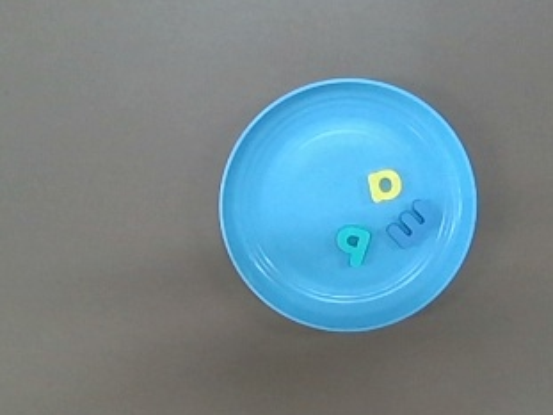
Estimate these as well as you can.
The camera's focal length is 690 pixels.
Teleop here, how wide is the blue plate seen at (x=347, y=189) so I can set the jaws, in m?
0.196
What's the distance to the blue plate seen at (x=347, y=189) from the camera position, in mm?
541
